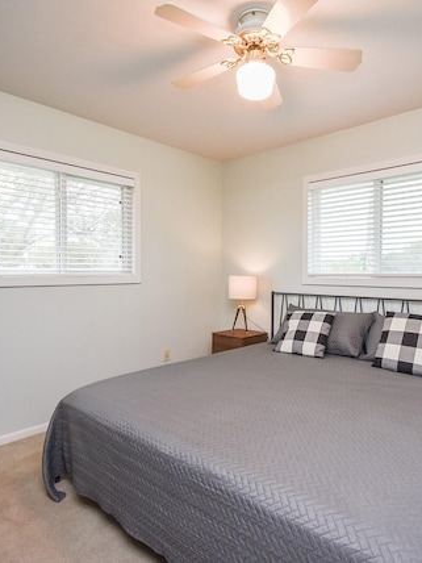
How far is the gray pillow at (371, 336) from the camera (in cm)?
283.9
